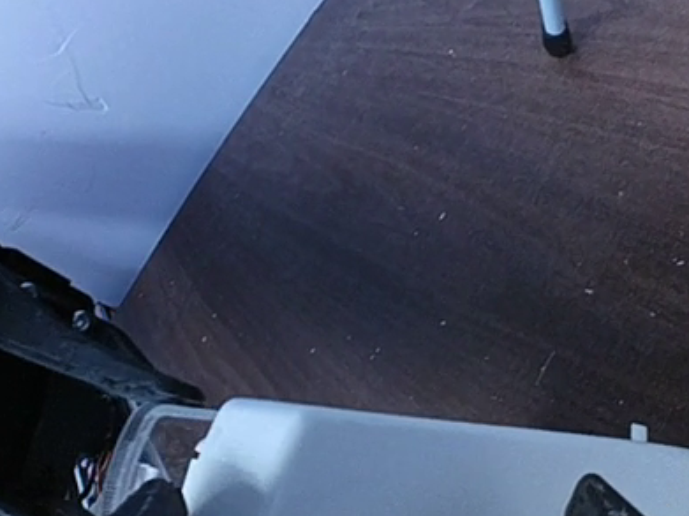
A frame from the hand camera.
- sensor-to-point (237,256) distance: 20.9 inches
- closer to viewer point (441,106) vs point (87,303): point (87,303)
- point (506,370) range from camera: 11.7 inches
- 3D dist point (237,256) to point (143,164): 9.3 inches
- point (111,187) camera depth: 26.4 inches
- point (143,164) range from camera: 26.8 inches
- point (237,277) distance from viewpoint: 20.4 inches
